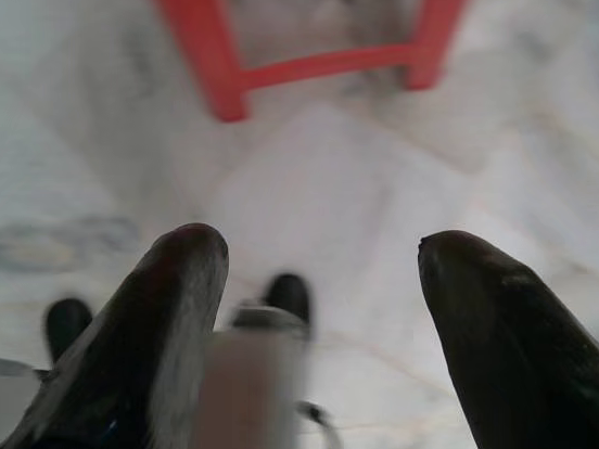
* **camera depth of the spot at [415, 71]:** 56.4 centimeters
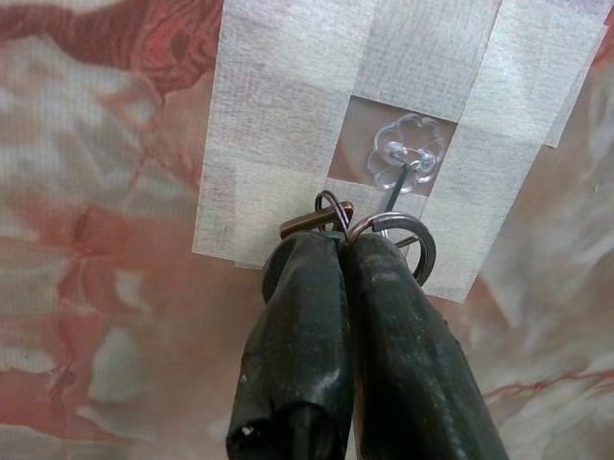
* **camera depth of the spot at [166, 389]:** 15.0 centimeters
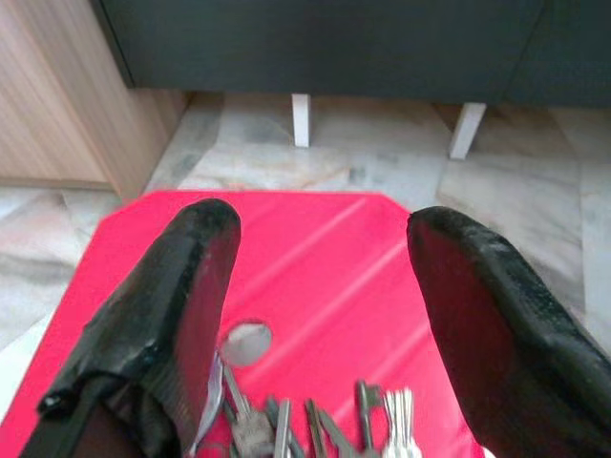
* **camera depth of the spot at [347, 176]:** 95.6 centimeters
